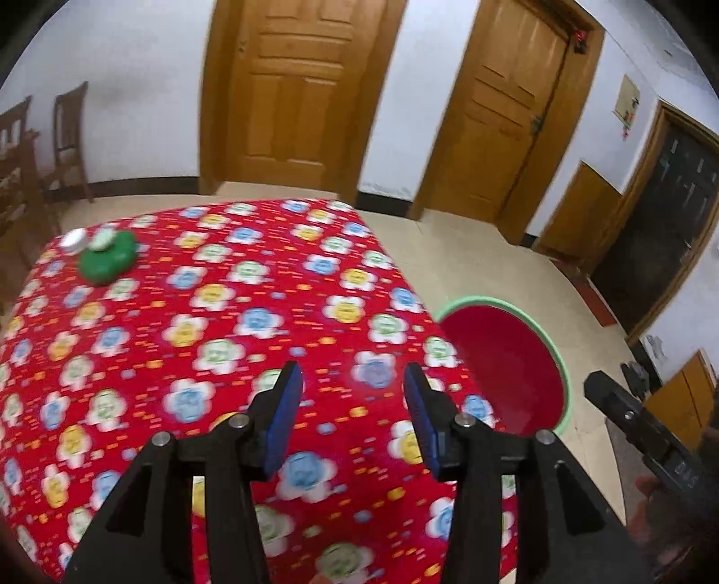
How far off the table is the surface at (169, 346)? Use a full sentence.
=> Relative to the table, the height of the surface at (169, 346) is 0 millimetres.
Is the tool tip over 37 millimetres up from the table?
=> Yes
